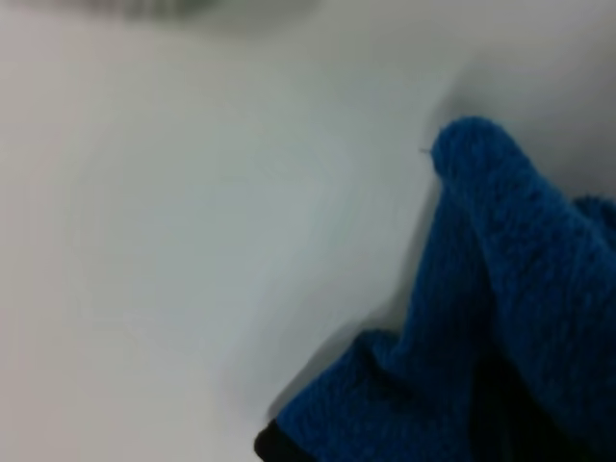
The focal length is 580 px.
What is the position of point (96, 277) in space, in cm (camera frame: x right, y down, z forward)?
(-5.2, 1.1, 15.0)

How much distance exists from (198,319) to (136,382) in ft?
0.081

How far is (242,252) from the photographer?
0.143 m

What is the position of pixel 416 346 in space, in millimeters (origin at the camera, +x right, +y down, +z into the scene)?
(26, 25, 132)

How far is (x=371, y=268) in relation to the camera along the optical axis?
5.41 inches

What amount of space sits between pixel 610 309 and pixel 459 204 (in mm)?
37

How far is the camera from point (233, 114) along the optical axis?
0.453ft

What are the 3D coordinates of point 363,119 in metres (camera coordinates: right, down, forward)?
(0.014, -0.026, 0.133)

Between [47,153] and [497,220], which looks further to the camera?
[47,153]

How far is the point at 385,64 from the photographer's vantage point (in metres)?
0.130

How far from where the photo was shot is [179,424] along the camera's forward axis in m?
0.153

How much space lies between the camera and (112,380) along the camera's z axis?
0.505ft

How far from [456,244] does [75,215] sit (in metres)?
0.093

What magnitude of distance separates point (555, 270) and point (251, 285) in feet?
0.226

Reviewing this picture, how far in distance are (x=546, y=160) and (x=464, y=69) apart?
0.087 feet

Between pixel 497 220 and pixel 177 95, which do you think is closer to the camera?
pixel 497 220

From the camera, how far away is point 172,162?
5.60 inches

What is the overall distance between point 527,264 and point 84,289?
10.6 centimetres

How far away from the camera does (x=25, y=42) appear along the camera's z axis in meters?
0.144

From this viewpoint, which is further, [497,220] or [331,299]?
[331,299]

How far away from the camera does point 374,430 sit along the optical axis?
0.443ft
